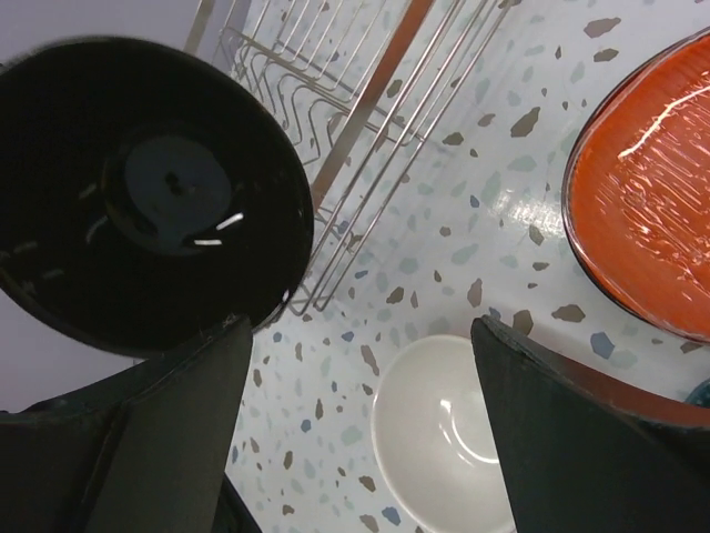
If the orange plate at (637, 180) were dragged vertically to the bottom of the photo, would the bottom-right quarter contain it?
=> yes
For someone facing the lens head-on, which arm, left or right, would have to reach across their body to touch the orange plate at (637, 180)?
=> right
